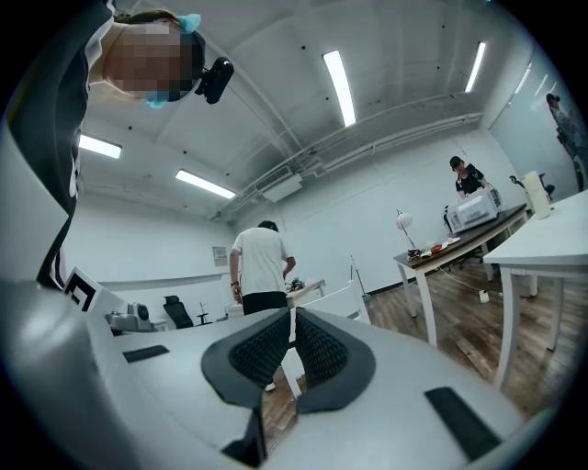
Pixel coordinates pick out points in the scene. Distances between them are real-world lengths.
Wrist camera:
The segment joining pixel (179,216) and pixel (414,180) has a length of 540 centimeters.
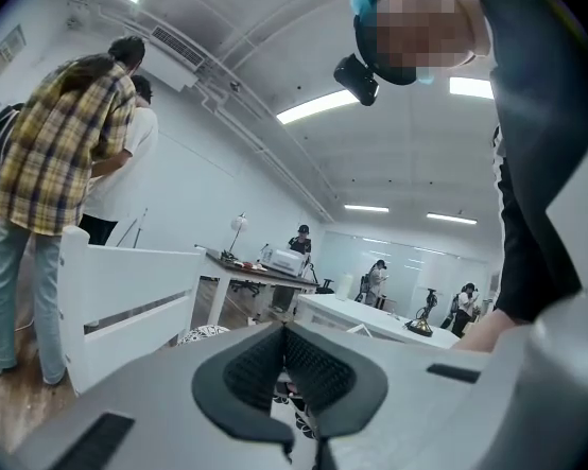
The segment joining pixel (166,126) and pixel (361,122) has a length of 337 centimeters.
